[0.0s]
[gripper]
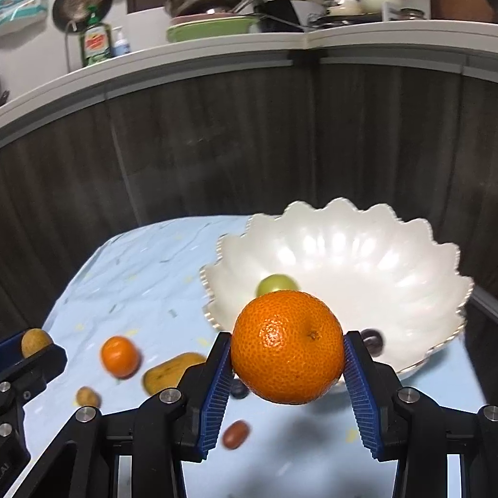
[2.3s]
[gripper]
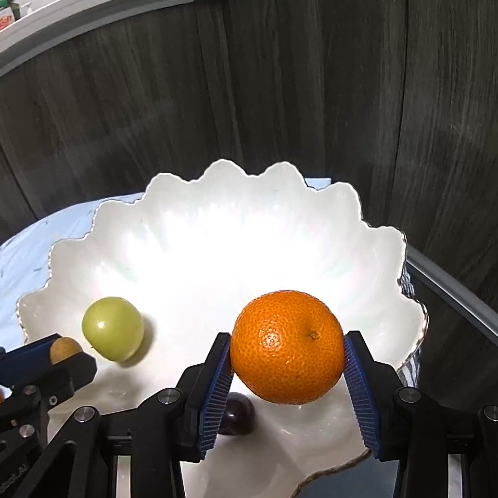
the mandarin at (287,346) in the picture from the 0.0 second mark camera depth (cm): 9.8
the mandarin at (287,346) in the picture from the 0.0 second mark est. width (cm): 4.5
